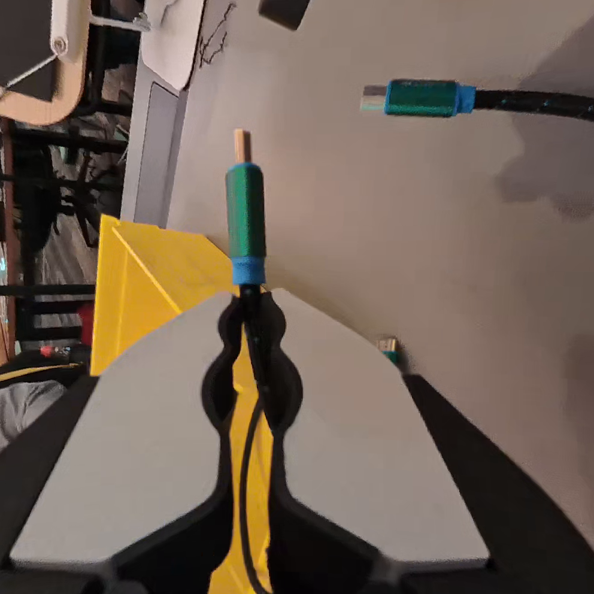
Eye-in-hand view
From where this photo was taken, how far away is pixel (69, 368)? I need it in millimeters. About 1317 mm.
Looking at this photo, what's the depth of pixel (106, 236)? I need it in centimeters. About 44.4 cm.
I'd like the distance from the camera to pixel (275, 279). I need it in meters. About 0.396 m.
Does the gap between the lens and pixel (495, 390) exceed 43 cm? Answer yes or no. No.
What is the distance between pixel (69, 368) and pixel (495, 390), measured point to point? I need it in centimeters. About 132.3 cm.
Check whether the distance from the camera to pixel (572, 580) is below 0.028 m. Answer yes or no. No.
